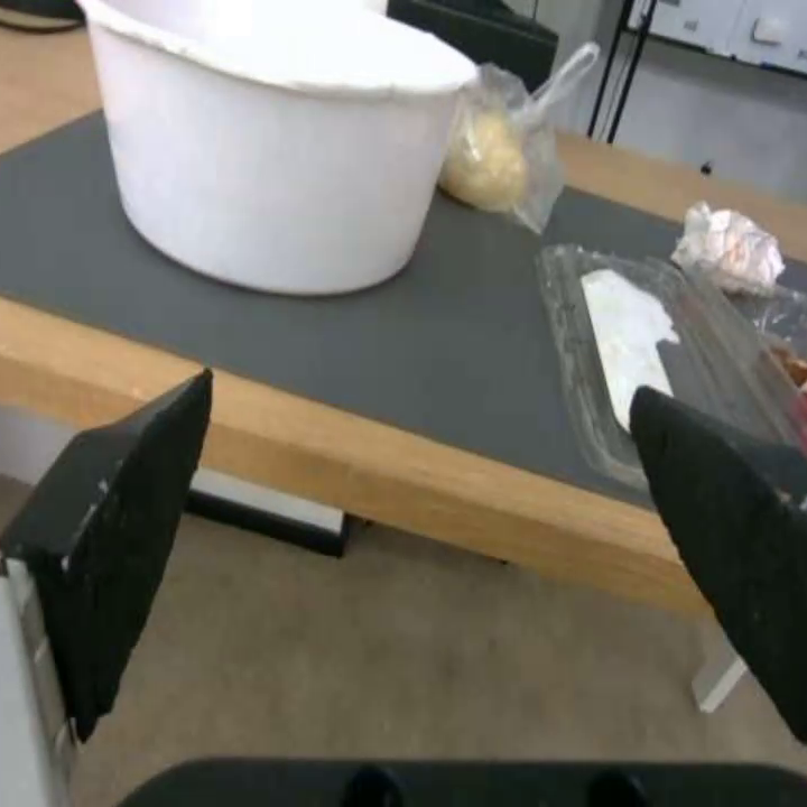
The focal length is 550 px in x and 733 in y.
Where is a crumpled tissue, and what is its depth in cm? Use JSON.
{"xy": [729, 249], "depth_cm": 42.8}
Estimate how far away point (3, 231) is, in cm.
28.1
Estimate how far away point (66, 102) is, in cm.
42.6
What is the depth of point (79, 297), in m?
0.258
